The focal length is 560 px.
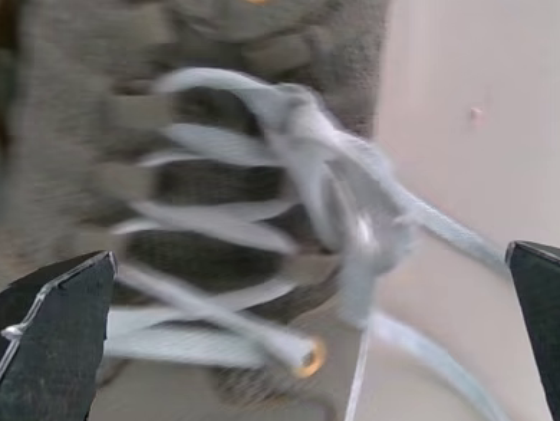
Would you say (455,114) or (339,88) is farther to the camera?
(455,114)

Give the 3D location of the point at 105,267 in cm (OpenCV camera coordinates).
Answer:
(-2.9, 1.0, 9.4)

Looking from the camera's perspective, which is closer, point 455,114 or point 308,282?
point 308,282

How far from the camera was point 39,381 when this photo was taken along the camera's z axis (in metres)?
0.070

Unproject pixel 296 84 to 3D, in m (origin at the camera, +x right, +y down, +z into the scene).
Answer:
(0.003, -0.024, 0.109)

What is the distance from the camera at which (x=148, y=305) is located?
0.111 m

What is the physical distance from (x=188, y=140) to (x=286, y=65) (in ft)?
0.077

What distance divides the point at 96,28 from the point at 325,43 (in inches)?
1.69

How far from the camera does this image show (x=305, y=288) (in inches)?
4.59

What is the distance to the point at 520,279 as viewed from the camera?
0.099 m

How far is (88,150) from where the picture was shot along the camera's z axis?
0.363ft

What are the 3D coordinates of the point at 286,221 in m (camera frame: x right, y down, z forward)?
(0.001, 0.002, 0.114)

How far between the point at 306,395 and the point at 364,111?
6.8 cm

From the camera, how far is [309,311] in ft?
0.392

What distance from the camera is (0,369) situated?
62 millimetres

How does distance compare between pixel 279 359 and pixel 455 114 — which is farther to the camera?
pixel 455 114

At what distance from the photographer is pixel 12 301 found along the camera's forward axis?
72mm

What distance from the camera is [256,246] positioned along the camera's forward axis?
114mm

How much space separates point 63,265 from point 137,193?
0.092 ft

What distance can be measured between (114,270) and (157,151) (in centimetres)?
2.6
